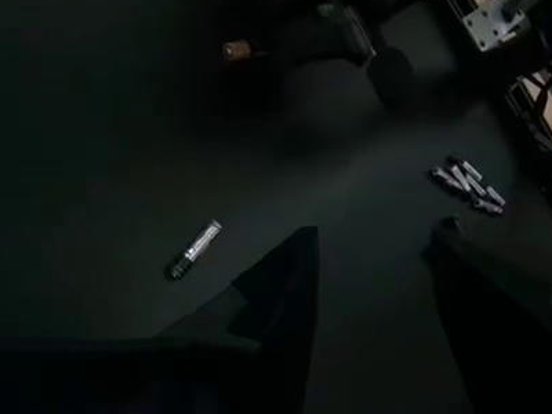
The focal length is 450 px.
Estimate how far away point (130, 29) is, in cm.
31.0
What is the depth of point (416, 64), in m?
0.513
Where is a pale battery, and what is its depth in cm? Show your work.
Location: (193, 249)
Edge pixels: (170, 278), (218, 223)
Size in pixels = √((218 - 170)² + (278 - 223)²) = 73 px
True size ≈ 4.6 cm
Depth = focal length · true size / size in pixels = 450 · 4.6 / 73 = 28.4 cm
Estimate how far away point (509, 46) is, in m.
0.571
